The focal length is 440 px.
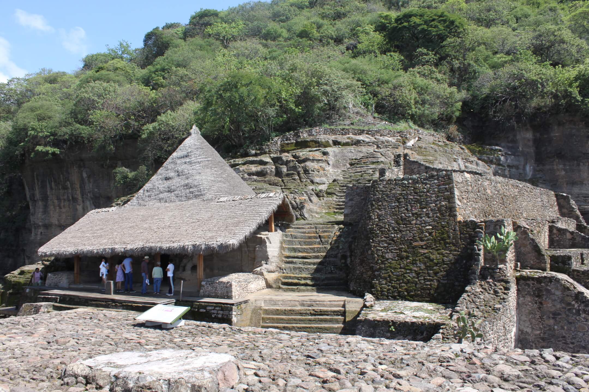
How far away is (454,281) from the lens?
8.87 m

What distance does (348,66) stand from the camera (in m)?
27.6

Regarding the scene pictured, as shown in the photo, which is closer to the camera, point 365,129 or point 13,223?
point 365,129

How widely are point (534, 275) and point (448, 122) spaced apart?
18020mm

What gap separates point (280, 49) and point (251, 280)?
33.0 meters

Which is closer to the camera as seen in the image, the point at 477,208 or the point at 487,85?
the point at 477,208

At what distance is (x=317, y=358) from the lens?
18.9ft

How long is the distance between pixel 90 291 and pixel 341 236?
6.98 metres

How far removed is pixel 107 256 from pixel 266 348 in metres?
6.82

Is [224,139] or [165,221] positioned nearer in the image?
[165,221]

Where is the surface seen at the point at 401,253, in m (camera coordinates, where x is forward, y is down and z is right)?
(9.63, 1.28, 2.37)

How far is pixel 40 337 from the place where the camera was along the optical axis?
23.7ft

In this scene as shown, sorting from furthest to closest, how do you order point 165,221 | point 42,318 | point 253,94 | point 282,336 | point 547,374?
point 253,94 > point 165,221 > point 42,318 > point 282,336 > point 547,374

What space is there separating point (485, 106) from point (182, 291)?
828 inches

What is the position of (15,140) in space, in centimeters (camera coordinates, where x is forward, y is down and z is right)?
(2869, -366, -1841)

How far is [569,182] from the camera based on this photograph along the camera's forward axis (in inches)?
840

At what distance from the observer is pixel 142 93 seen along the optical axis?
29609 millimetres

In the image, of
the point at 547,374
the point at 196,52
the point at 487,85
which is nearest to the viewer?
the point at 547,374

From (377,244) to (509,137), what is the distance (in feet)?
56.2

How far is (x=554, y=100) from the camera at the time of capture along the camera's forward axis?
22.3 metres

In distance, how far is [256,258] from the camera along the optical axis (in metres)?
11.4

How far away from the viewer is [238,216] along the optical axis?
1095 cm

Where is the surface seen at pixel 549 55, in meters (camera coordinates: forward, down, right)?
(27.05, -8.72, 15.86)
